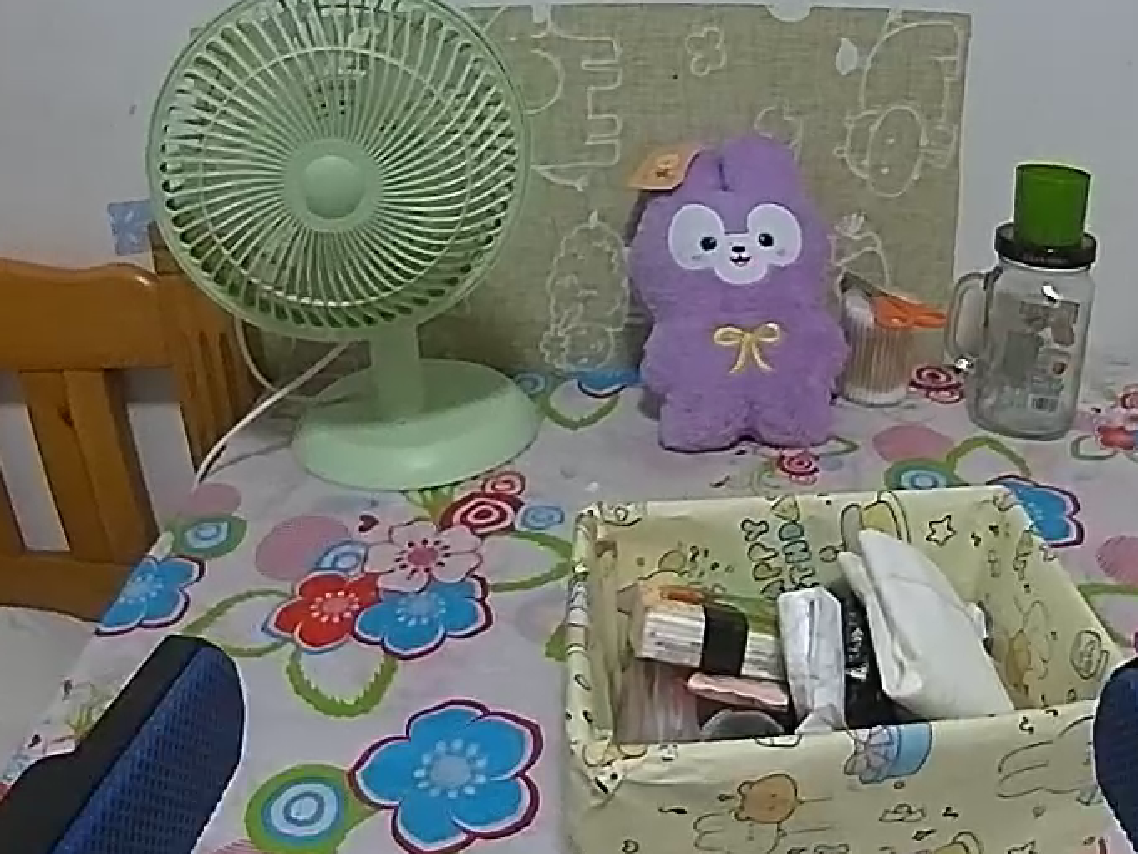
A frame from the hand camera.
The purple plush toy won't move. To reach it, does the white cloth at (x=934, y=665) go up or down in the image?
up
Given that the green desk fan won't move, must the yellow-green fabric box at (x=981, y=803) go left or right to reach it?
left
Is the purple plush toy over 20 cm across? Write 1 for yes and 0 for no.
0
Starting from the yellow-green fabric box at (x=981, y=803), which way in the image do you go to reach the white cloth at (x=934, y=665): up or down?
up
In comparison to the purple plush toy, how is the yellow-green fabric box at (x=981, y=803) placed relative to the camera: farther or closer?
closer
Does sliding the purple plush toy across to the white cloth at (x=934, y=665) bring it closer to the camera or take it farther from the camera?
closer
